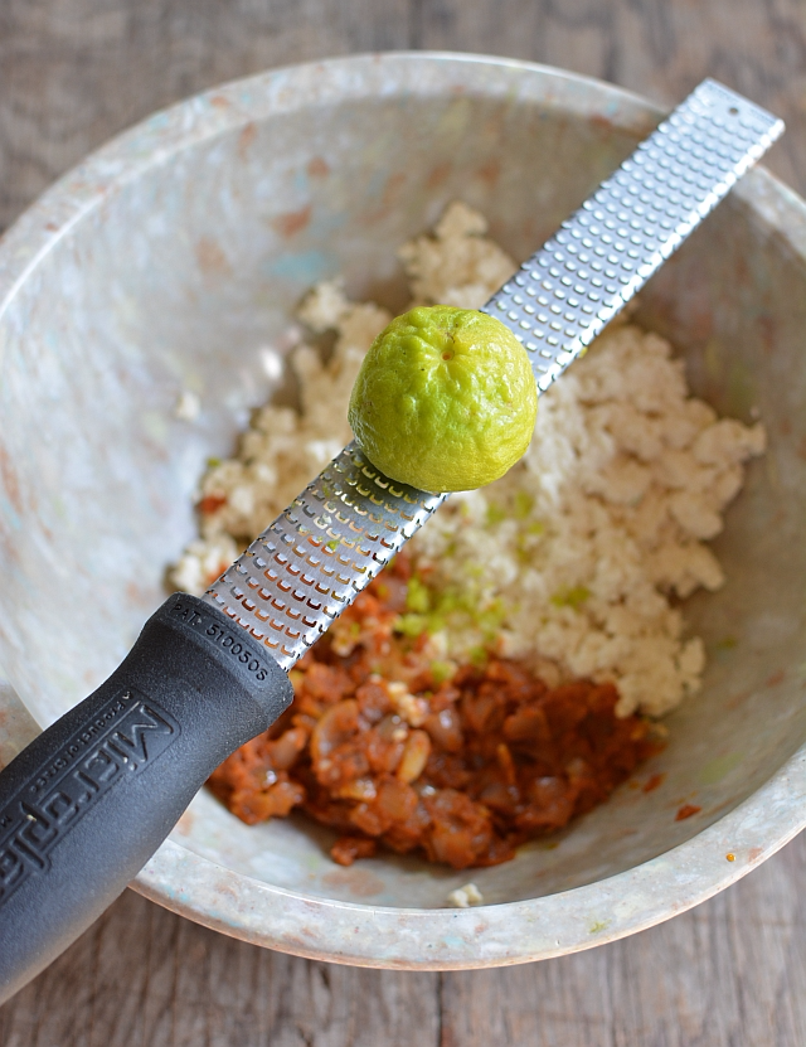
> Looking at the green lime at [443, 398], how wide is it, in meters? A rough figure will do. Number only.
0.05
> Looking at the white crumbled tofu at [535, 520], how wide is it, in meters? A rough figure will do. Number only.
0.15
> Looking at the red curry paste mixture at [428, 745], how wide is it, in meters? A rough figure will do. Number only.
0.12
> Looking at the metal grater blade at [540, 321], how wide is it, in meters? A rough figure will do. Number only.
0.03
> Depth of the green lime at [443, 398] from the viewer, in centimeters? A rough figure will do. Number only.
35
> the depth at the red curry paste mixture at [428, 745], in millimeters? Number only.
424
